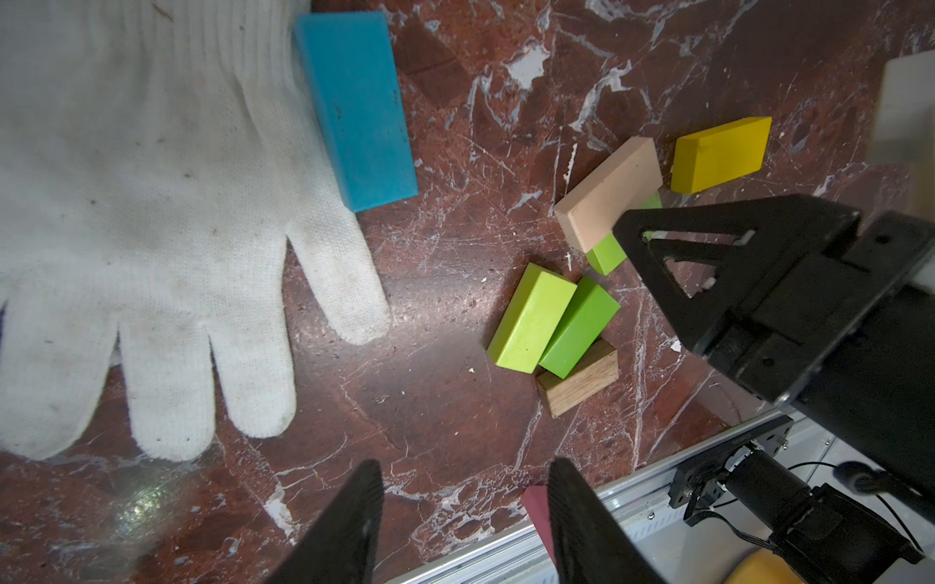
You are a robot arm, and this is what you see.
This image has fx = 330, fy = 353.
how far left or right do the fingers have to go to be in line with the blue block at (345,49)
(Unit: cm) left by 4.1 centimetres
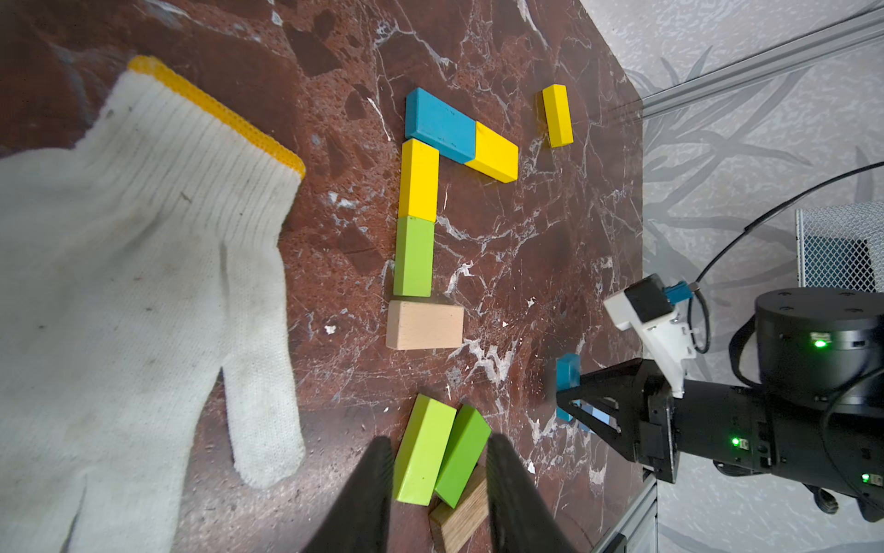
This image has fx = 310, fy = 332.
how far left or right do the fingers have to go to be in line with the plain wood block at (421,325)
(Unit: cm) left by 1.2 centimetres
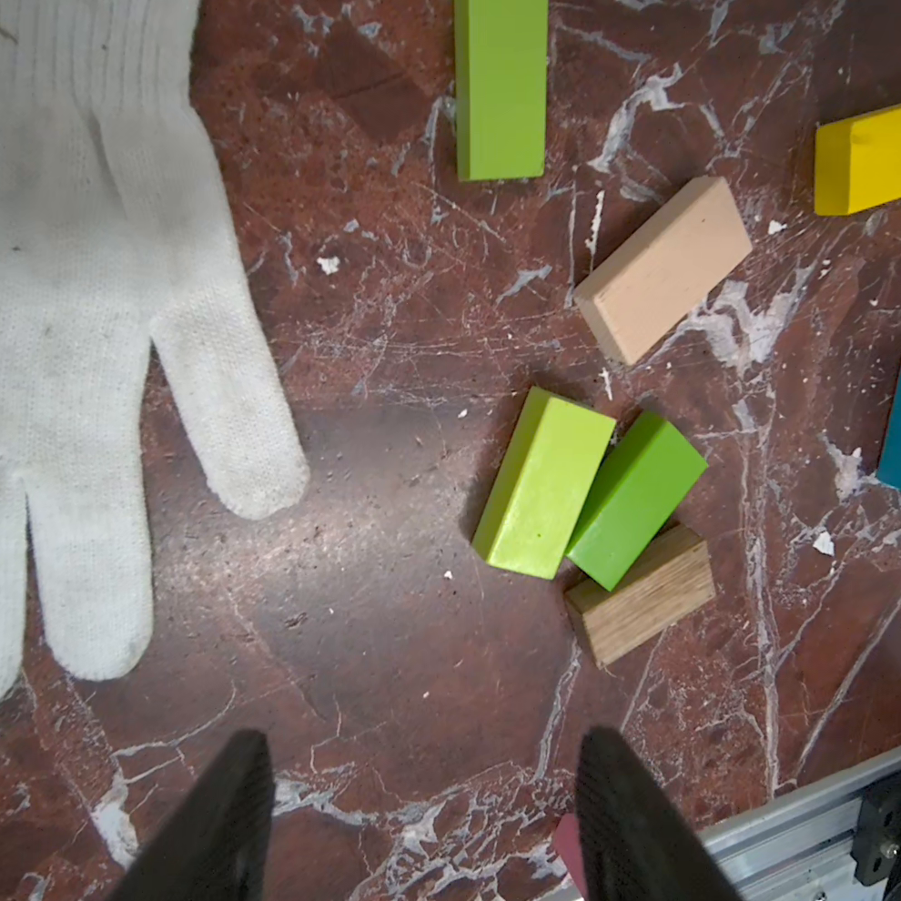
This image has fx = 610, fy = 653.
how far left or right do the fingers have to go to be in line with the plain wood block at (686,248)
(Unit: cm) right by 8.8 centimetres
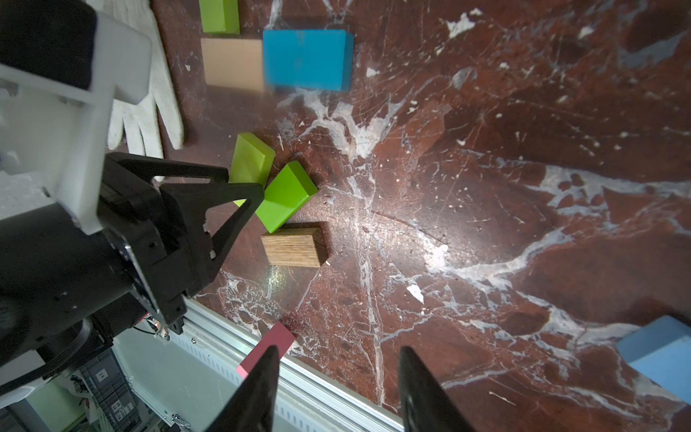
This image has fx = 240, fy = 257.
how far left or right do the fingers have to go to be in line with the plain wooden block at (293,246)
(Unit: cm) left by 4.0 centimetres
